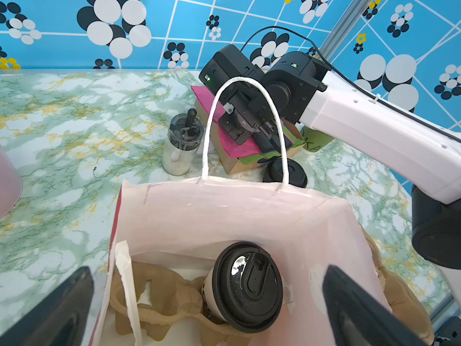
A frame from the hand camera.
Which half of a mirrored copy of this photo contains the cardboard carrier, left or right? right
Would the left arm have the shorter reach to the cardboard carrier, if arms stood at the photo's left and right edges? yes
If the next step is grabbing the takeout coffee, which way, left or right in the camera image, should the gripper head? right
